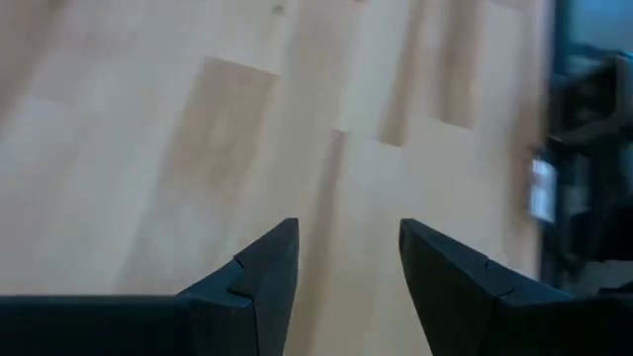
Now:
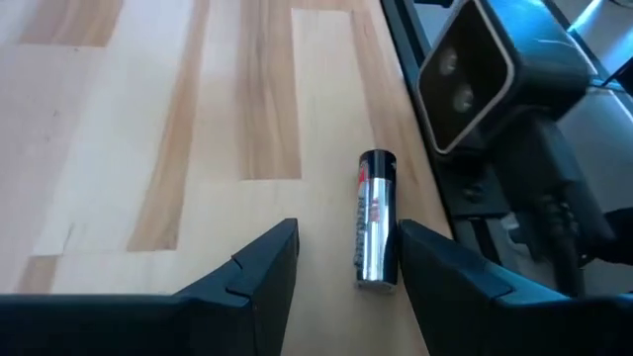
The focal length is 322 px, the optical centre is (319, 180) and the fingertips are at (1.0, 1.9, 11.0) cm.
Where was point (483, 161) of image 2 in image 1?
[577, 152]
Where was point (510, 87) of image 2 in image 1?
[614, 121]
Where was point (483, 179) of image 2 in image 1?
[571, 161]
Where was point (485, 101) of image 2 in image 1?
[596, 121]
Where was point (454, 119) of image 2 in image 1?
[572, 123]
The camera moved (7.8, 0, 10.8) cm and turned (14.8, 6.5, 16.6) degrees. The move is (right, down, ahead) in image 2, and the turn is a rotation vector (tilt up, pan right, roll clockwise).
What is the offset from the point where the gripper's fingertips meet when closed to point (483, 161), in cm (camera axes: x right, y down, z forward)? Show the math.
Match in image 1: (577, 152)
Lens distortion: small, but there's too little parallax to triangulate reliably
Depth ~ 11.2 cm
Right of the camera = (x - centre x) * depth / focal length = (483 - 319) * 11.2 / 322 = 5.7 cm
Down from the camera = (y - centre y) * depth / focal length = (161 - 180) * 11.2 / 322 = -0.7 cm
Offset = (right, down, depth) - fingertips = (5.7, -0.7, 11.2) - (1.0, 1.9, 11.0) = (4.7, -2.6, 0.2) cm
Is that point where the fingertips would close? no
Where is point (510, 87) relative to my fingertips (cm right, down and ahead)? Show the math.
Match in image 1: (614, 121)
Lens distortion: small
With the camera's turn undone = (614, 121) rotated by (-14.8, -6.5, -16.6) degrees = (530, 138)
Shift in y = 138 - 87 = 51 px
Pixels from centre = 138 - 180 = -42 px
Depth = (focal length * move down - pixels from centre * move ahead) / shift = (322 * 0 - (-42) * 10.8) / 51 = (0 - (-453.6)) / 51 = 453.6 / 51 = 8.9 cm
Right of the camera = (x - centre x) * depth / focal length = (510 - 319) * 8.9 / 322 = 5.3 cm
Down from the camera = (y - centre y) * depth / focal length = (87 - 180) * 8.9 / 322 = -2.6 cm
Offset = (right, down, depth) - fingertips = (5.3, -2.6, 8.9) - (1.0, 1.9, 11.0) = (4.3, -4.5, -2.1) cm
Is that point where the fingertips would close? no
